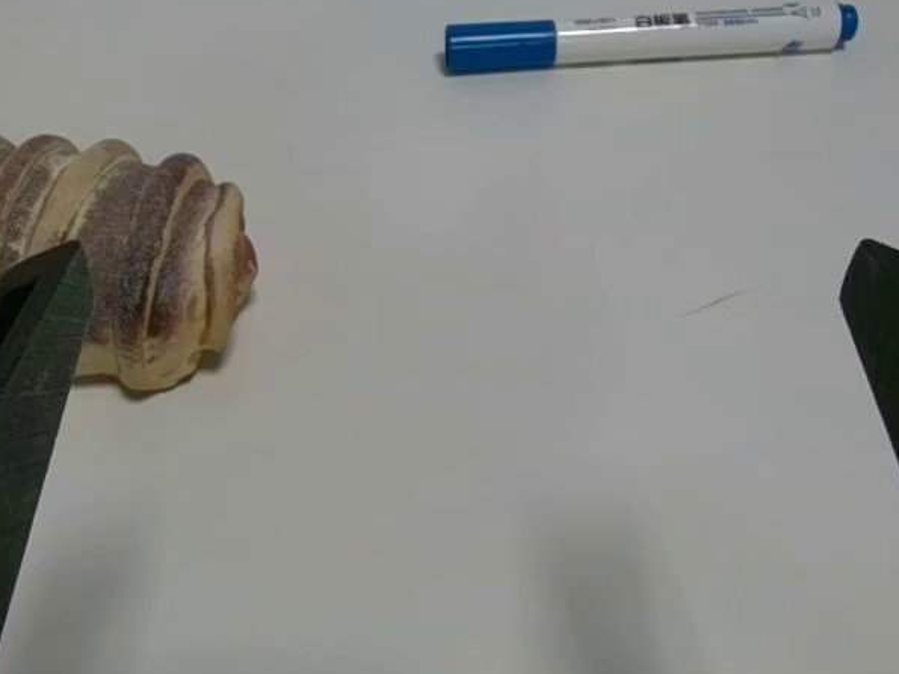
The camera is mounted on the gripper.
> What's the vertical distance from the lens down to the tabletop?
180mm
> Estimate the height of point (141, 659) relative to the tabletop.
0mm
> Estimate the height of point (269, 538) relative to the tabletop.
0mm
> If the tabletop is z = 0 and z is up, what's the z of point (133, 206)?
40mm
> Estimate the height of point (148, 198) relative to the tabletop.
40mm
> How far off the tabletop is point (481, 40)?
15mm
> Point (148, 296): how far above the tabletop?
29mm
